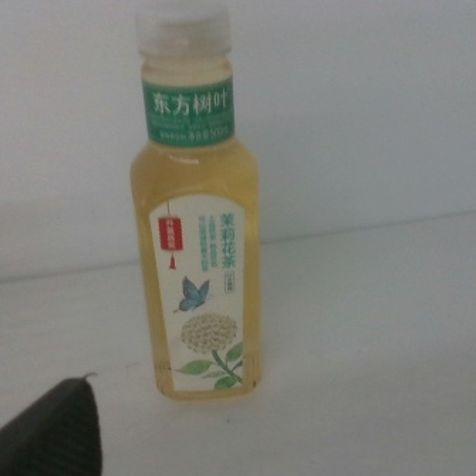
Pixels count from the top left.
Operator: Does the gripper overshoot the green label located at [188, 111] with its fingertips when it advances 90 mm in its pointing direction? Return a boolean.
Robot: False
Operator: is the robot's hand on the left or right of the green label in this shot?
Robot: right
Operator: gripper goes 290 mm forward, fingertips short of the bottle? Return a boolean.
Robot: False
Operator: if the gripper shifts left, is it moving toward the bottle? Return a boolean.
Robot: True
